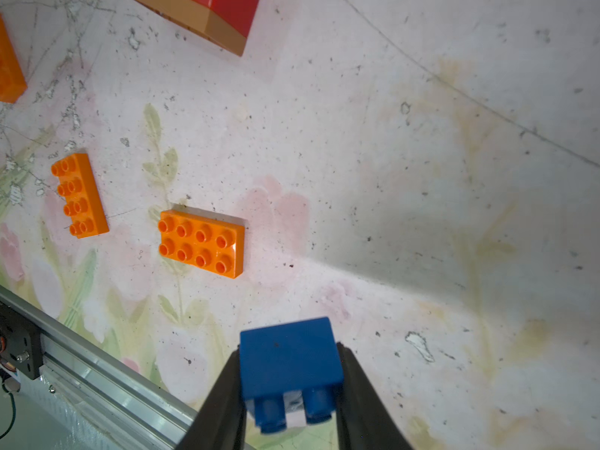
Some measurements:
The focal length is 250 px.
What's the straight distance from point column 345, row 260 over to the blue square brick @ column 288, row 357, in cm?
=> Roughly 7.3 cm.
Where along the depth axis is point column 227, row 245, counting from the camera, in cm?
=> Somewhere near 15.4 cm.
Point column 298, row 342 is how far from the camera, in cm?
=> Approximately 8.5 cm.
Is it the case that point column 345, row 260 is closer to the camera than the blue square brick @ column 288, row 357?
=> nope
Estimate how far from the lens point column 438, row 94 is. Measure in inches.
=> I'd say 4.5 in.
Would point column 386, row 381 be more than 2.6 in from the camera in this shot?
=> yep
